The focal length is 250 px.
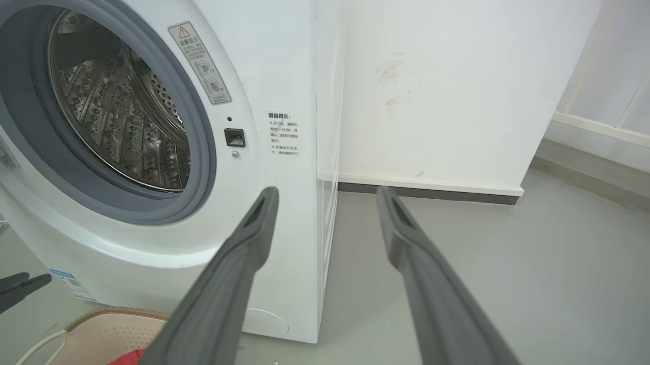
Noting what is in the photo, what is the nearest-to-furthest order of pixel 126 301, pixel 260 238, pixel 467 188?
pixel 260 238 < pixel 126 301 < pixel 467 188

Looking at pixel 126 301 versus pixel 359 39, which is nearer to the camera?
pixel 126 301

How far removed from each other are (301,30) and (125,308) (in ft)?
1.849

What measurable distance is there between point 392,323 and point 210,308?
2.091 ft

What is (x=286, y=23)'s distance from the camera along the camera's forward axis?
0.209m

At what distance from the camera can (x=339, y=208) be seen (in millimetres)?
946

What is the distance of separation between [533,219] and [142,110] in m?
1.324

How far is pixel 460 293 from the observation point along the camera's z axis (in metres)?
0.066

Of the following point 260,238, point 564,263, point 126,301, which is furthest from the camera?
point 564,263

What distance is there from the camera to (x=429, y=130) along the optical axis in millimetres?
836

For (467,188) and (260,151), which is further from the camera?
(467,188)

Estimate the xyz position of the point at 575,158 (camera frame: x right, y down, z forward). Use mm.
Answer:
(1204, -95, 1141)

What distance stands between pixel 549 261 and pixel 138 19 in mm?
1078

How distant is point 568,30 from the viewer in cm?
61.6

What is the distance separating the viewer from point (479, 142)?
83.0 centimetres

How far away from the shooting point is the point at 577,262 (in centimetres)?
71.9

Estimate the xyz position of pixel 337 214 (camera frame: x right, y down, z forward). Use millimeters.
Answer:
(55, 129, 921)

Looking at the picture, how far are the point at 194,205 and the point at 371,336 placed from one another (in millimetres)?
476

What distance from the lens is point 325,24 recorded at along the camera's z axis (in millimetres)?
253

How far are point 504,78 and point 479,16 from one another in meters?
0.190

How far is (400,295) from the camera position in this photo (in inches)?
25.35

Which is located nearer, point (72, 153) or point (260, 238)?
point (260, 238)

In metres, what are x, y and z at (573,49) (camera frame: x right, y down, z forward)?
(0.677, -0.350, 0.637)
